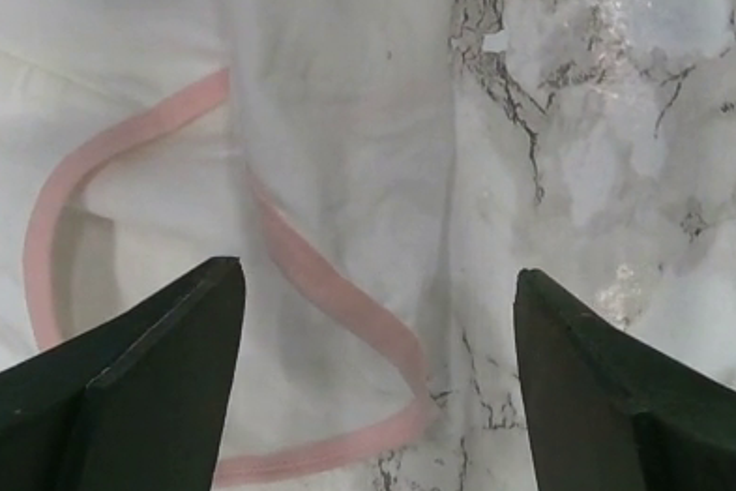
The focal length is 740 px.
With pixel x growing to the right, is the cream underwear at 173,74's x-coordinate larger or smaller than the gripper's in the camera image?
Answer: smaller
In an unaltered print of this photo, which half, left or right, should you tell a friend to check for the cream underwear at 173,74?
Answer: left
